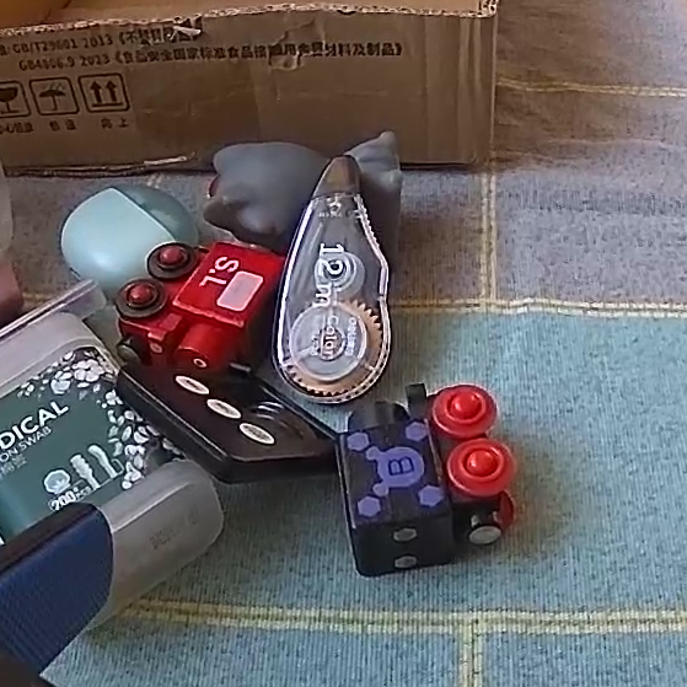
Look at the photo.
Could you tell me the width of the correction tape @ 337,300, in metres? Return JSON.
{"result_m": 0.037}

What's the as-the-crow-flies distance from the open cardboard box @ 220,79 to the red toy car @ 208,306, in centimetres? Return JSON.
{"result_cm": 11.1}

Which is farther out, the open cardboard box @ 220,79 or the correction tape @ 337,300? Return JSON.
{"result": "open cardboard box"}

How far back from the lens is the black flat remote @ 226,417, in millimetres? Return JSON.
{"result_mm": 262}

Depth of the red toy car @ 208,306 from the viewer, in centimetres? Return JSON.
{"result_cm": 31.0}

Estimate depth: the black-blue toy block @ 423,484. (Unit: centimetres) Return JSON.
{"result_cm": 25.8}

